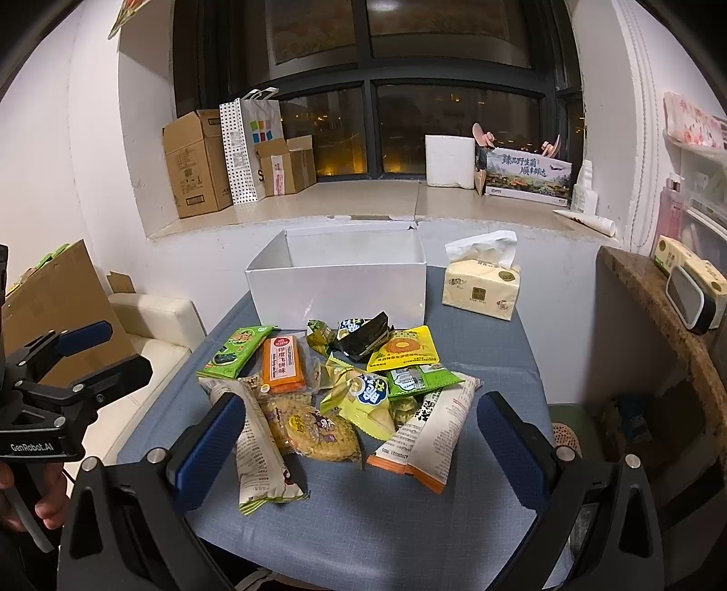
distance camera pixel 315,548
around 7.7 in
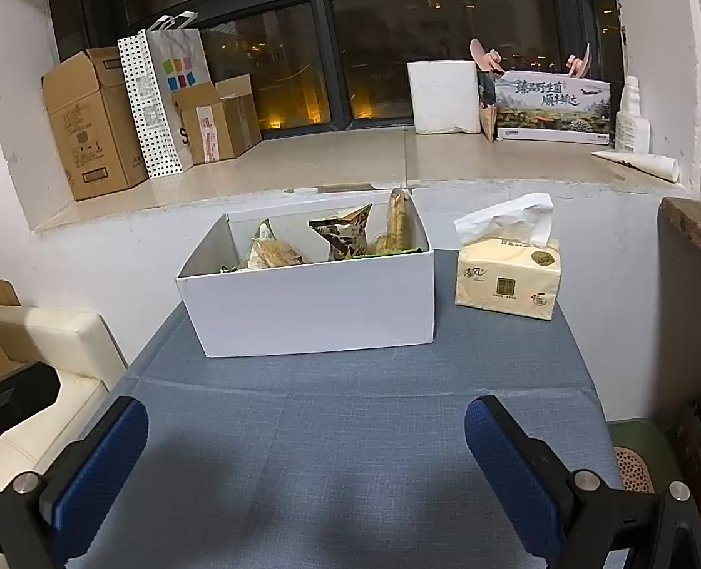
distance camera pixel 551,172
around 22.2 in
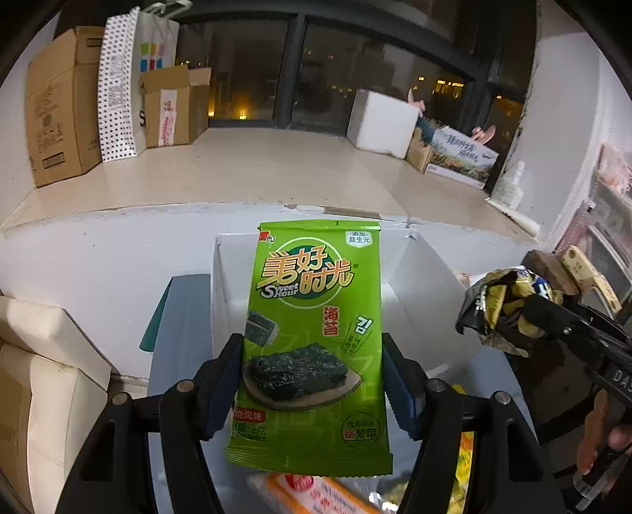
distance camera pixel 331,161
around 19.4 in
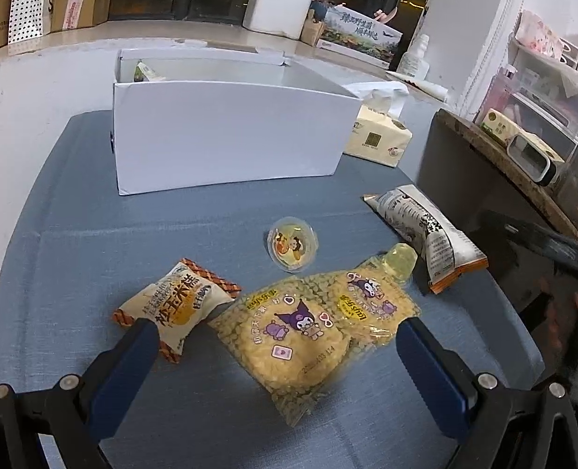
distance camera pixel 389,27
around 28.9 in
